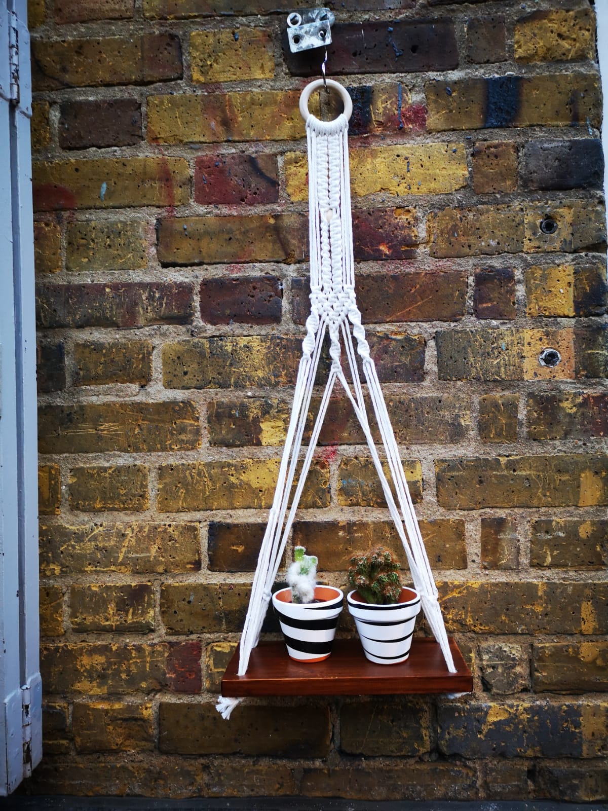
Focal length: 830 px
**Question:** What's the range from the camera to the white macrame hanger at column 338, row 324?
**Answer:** 100.3 cm

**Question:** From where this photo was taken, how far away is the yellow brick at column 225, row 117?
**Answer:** 105.7 cm

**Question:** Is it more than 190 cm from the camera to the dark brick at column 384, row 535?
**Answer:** no

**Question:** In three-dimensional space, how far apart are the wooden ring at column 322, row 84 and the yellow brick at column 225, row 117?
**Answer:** 13.3 cm

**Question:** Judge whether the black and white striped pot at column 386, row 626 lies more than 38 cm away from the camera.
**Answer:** yes

